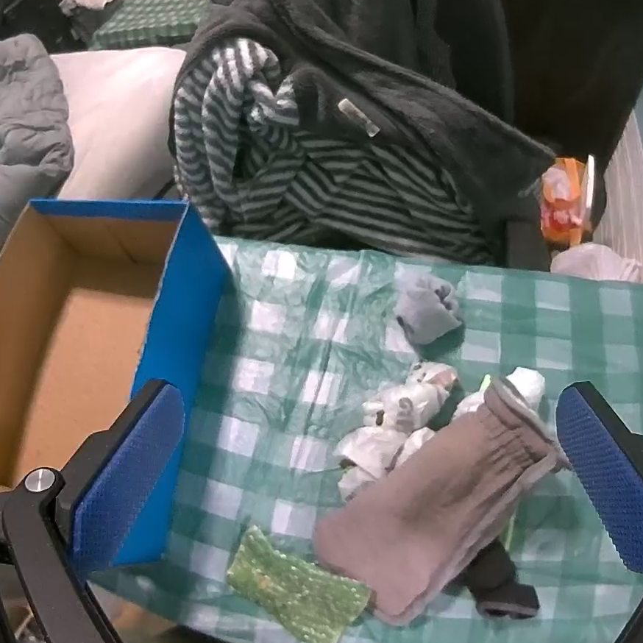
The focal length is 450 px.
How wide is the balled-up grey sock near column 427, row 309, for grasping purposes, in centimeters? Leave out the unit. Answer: 5.6
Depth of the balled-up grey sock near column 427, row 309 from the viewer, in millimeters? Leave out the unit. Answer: 376
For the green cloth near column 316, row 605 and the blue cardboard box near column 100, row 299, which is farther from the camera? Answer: blue cardboard box
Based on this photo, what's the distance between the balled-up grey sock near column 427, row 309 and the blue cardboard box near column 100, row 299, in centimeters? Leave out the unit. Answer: 36.1
